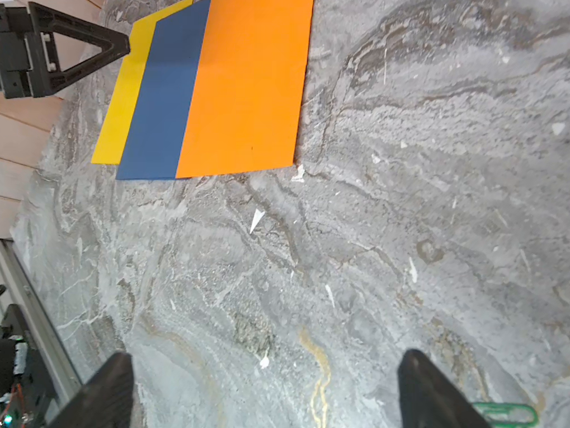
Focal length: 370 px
For the orange sheet at (254, 53), what's the left/right correction for the gripper?

left by 1.7 centimeters

Which way is the green paperclip at (508, 414), left or right of the gripper jaws?

right

What is the distance between the camera and the green paperclip at (508, 414)?

16.8 centimeters

Checking: how far is the orange sheet at (254, 53) from my camera right now?

36.8 centimeters

Where does the green paperclip at (508, 414) lie vertically with respect to the gripper's line of approach, according to the wrist camera?

down by 8.3 centimeters

